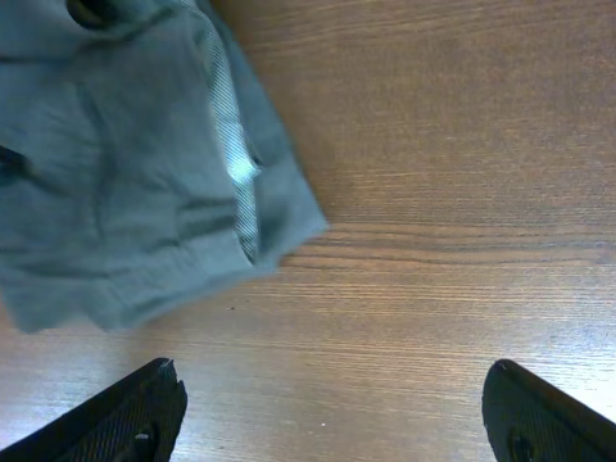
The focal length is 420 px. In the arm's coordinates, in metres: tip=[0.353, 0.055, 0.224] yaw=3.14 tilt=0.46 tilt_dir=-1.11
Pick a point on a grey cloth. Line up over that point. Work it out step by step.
Grey cloth: at (111, 238)
Going straight down, the gripper lands at: (396, 269)
Gap right in the image: about -0.249 m
Gap up in the image: about 0.021 m
Image right, in the arm's axes = (cos(yaw), sin(yaw)) = (cos(3.14), sin(3.14)) = (-1.000, 0.002)
Image up, in the arm's axes = (-sin(yaw), cos(yaw)) = (-0.002, -1.000)
Move = gap right * image right + gap up * image up = -0.249 * (-1.000, 0.002) + 0.021 * (-0.002, -1.000) = (0.249, -0.021) m
New position = tip + move = (0.353, 0.055) + (0.249, -0.021) = (0.602, 0.034) m
Distance to move = sqrt(0.249^2 + (-0.021)^2) = 0.250 m
Lined up already (within 0.02 m)? 0.250 >= 0.02, so no
